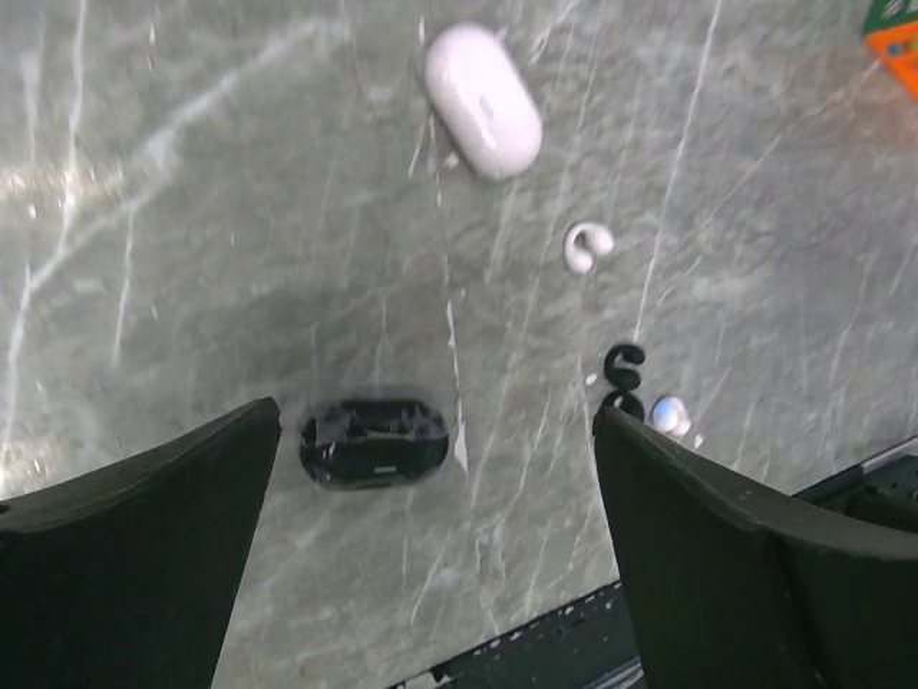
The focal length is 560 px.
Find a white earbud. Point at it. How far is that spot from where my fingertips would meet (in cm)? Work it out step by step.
Where the fingertips would meet: pixel (434, 415), depth: about 14.9 cm
White earbud: pixel (588, 243), depth: about 29.5 cm
Forward = object depth - fingertip depth = 29.5 - 14.9 = 14.6 cm
Right of the fingertips: about 7.5 cm
Down from the fingertips: about -7.3 cm
Distance = sqrt(forward^2 + right^2 + down^2) = sqrt(14.6^2 + 7.5^2 + (-7.3)^2) = 18.0 cm
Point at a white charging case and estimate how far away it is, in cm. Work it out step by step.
Position in the image: (476, 89)
Edges: (443, 33), (524, 169)
Size in pixels = sqrt((524 - 443)^2 + (169 - 33)^2) = 158 px
Actual size: about 6.7 cm
Distance from the camera = focal length * actual size / size in pixels = 560 * 6.7 / 158 = 23.7 cm
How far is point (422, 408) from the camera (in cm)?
24.9
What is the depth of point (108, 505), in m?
0.079
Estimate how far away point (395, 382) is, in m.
0.263
